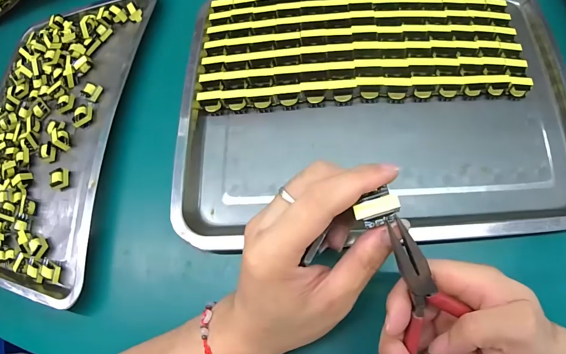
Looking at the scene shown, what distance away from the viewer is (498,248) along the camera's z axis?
0.822 feet

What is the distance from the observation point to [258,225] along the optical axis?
0.652 feet

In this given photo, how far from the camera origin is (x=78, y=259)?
12.46 inches

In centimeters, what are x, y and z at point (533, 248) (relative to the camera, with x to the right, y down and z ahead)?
(20.5, 5.7, 24.4)

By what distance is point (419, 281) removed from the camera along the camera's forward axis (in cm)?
17.9

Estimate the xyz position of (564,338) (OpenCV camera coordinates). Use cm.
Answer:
(18.5, 10.6, 16.9)

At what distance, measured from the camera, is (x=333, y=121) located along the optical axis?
0.33m

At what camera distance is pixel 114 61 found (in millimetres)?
419

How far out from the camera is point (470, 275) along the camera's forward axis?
0.18 m

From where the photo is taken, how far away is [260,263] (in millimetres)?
182

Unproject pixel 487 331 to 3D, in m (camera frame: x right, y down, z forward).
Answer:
(0.110, 0.083, 0.161)

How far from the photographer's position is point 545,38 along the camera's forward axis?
0.30 m
